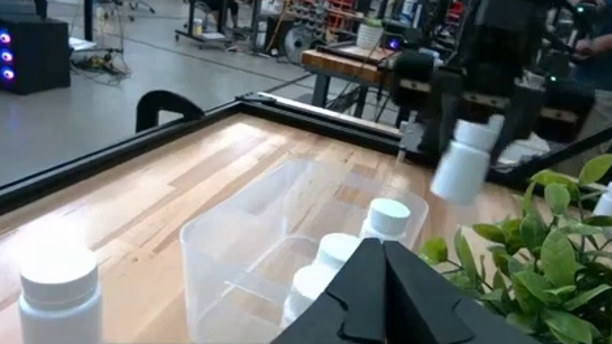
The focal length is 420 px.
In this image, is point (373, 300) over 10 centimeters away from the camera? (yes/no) No.
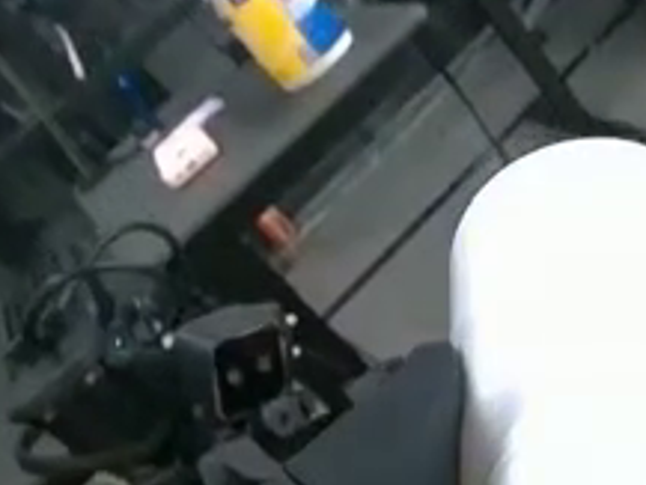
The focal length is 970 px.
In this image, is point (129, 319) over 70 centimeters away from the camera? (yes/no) No.
